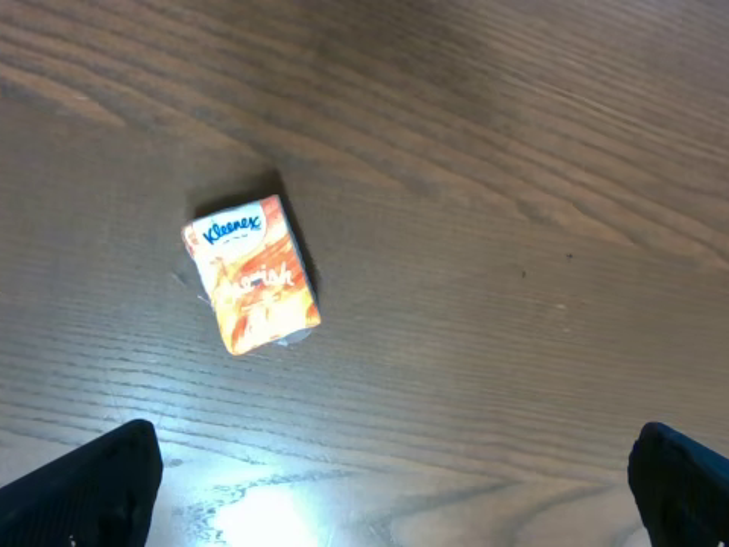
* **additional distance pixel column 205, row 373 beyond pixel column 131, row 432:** 20.4 cm
